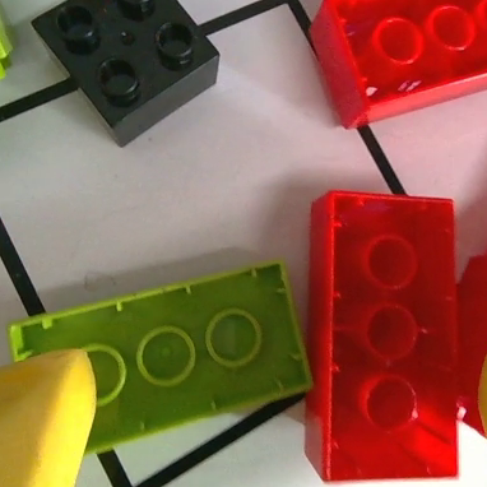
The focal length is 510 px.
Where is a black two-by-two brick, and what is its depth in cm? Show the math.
Location: (124, 49)
Edges: (78, 85), (184, 8)
Apparent span = sqrt((184 - 78)**2 + (85 - 8)**2) = 131 px
Actual span ~ 3.1 cm
Distance from the camera = focal length * actual span / apparent span = 510 * 3.1 / 131 = 12.1 cm
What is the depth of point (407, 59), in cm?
12.8
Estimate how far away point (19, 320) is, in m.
0.111
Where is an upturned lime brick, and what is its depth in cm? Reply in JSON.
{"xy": [165, 347], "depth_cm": 11.8}
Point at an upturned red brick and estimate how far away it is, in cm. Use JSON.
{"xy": [383, 335], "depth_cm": 12.0}
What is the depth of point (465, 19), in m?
0.134
